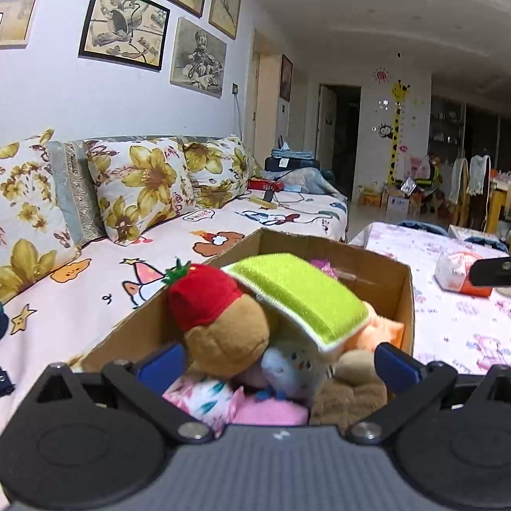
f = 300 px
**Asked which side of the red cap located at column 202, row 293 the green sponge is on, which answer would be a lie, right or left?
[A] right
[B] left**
B

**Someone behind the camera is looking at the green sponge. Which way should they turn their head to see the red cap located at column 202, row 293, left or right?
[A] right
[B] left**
B

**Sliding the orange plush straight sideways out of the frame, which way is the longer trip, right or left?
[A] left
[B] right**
A

